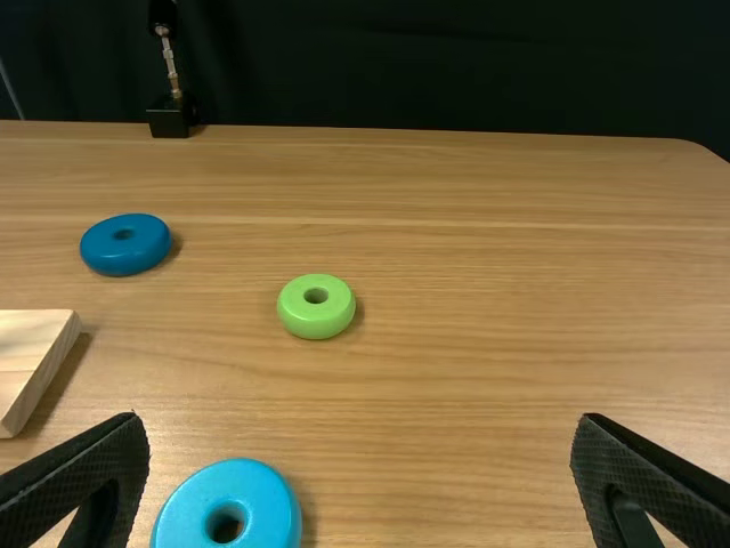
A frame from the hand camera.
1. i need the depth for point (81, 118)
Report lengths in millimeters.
684 mm
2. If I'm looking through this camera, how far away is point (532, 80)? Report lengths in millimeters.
651 mm
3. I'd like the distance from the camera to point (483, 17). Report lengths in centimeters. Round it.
60 cm
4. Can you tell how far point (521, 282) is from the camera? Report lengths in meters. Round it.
0.35 m
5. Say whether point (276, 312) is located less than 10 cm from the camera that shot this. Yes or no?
no
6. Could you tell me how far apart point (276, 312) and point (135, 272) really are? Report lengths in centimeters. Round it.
12 cm
